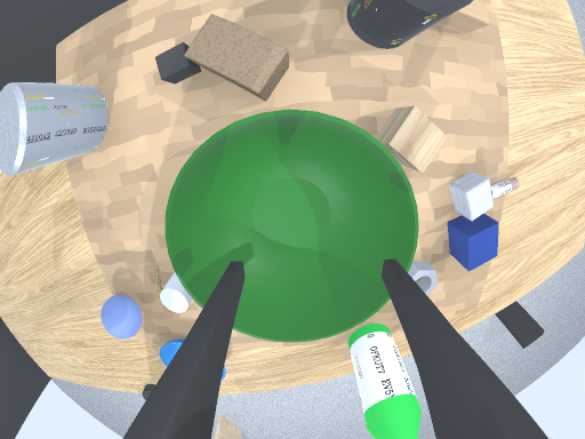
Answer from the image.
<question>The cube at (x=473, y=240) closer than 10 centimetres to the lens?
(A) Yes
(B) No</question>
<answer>(B)</answer>
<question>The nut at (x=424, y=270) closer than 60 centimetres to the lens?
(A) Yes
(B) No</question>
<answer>(A)</answer>
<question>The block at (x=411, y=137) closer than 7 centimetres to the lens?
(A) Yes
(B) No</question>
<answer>(B)</answer>
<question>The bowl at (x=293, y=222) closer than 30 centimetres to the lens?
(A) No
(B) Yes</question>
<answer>(B)</answer>
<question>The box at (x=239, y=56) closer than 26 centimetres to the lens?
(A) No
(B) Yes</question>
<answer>(B)</answer>
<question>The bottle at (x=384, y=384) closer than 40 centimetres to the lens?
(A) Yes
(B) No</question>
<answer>(A)</answer>
